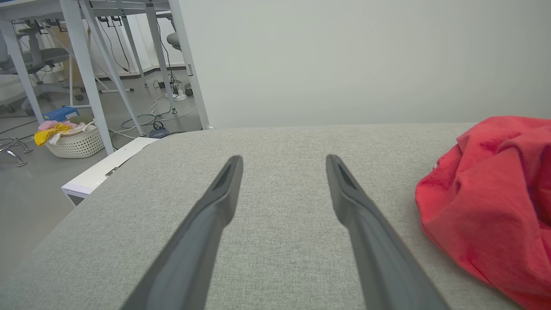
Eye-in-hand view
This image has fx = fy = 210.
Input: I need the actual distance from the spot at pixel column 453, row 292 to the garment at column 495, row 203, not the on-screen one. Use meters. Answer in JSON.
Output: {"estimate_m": 0.085}
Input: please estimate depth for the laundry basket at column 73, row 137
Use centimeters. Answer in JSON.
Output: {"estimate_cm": 103.5}
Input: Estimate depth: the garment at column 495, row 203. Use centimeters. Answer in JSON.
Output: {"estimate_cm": 14.7}
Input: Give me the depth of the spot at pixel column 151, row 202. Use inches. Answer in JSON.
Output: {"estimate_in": 11.3}
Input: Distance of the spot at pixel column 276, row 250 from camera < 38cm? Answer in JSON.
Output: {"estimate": true}
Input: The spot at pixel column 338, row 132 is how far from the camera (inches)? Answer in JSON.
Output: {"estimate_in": 16.1}
